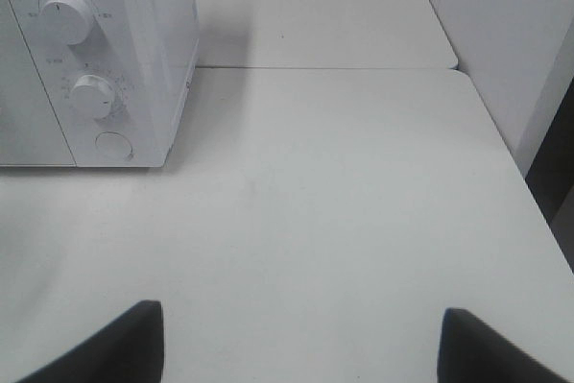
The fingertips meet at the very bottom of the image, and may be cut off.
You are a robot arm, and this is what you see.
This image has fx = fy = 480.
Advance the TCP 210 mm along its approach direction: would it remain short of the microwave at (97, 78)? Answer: Yes
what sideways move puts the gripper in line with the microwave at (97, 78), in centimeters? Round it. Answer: 19 cm to the left
